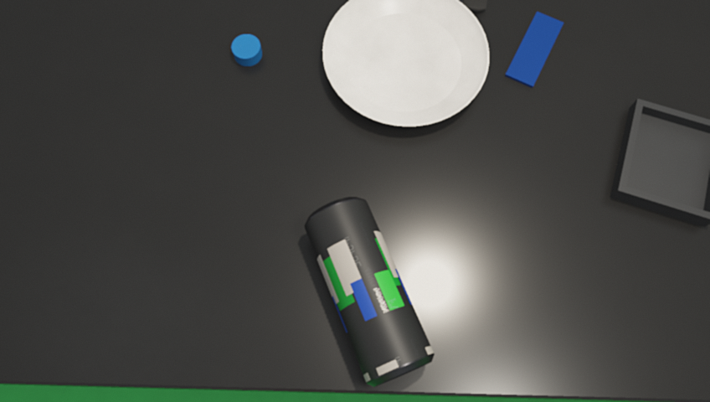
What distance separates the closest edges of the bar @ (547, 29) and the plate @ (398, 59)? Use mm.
25 mm
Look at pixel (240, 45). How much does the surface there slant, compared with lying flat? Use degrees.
0 deg
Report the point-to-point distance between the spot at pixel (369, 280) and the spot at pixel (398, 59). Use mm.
221 mm
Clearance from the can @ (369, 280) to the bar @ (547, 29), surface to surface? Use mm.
184 mm
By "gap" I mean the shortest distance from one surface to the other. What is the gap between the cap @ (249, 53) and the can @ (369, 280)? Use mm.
166 mm
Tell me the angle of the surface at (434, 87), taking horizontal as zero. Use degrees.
0 deg
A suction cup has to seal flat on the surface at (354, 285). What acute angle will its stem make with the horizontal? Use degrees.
69 deg
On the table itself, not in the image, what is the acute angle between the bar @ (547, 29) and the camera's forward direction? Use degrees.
27 deg
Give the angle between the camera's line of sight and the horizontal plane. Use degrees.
70 deg
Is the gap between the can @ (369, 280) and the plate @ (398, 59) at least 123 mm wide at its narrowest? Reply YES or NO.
NO
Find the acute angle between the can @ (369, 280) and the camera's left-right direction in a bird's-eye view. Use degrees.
68 deg
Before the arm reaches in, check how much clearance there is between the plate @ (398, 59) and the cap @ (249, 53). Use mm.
58 mm
